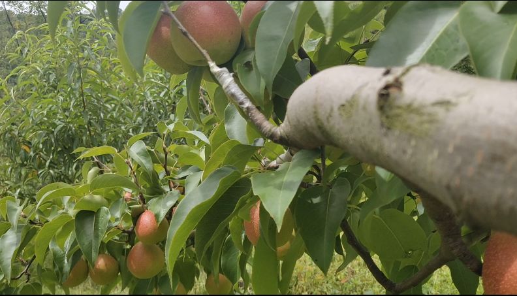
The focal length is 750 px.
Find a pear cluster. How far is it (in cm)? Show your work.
Location: (147, 246)
Opposite edges: (142, 278), (153, 212)
Span in pixels = √((153 − 142)² + (278 − 212)²) = 67 px
True span ≈ 10.6 cm
Depth = focal length × true span ÷ span in pixels = 750 × 10.6 ÷ 67 = 118.7 cm
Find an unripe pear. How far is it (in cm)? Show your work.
Location: (165, 48)
Opposite edges: (158, 21), (173, 73)
Span in pixels = √((173 − 158)² + (73 − 21)²) = 54 px
True span ≈ 5.5 cm
Depth = focal length × true span ÷ span in pixels = 750 × 5.5 ÷ 54 = 76.4 cm
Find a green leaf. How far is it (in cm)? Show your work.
Location: (195, 211)
Opposite edges: (165, 261), (226, 166)
Span in pixels = √((226 − 165)² + (261 − 166)²) = 113 px
True span ≈ 11.3 cm
Depth = focal length × true span ÷ span in pixels = 750 × 11.3 ÷ 113 = 75.0 cm
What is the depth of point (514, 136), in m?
0.437
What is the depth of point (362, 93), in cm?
50.8
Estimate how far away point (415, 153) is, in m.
0.474
